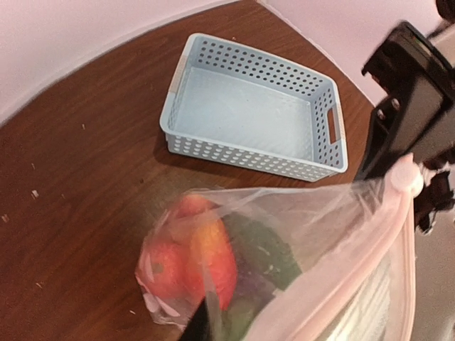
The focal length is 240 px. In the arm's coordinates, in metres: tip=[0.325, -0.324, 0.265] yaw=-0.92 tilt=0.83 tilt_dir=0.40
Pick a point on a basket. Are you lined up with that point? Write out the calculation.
Basket: at (247, 108)
Spot straight below the gripper: (189, 276)
Gap right in the picture ≈ 0.086 m
Gap up in the picture ≈ 0.298 m
Picture right, in the arm's axes = (cos(yaw), sin(yaw)) = (cos(-0.92), sin(-0.92)) = (0.606, -0.796)
Picture up, in the arm's axes = (-sin(yaw), cos(yaw)) = (0.796, 0.606)
Move = gap right × picture right + gap up × picture up = 0.086 × (0.606, -0.796) + 0.298 × (0.796, 0.606) = (0.289, 0.112) m
Target = tip + move = (0.325, -0.324) + (0.289, 0.112) = (0.614, -0.212) m
Length of the move = √(0.289² + 0.112²) = 0.310 m
Lined up (within 0.02 m)? 0.310 ≥ 0.02, so no
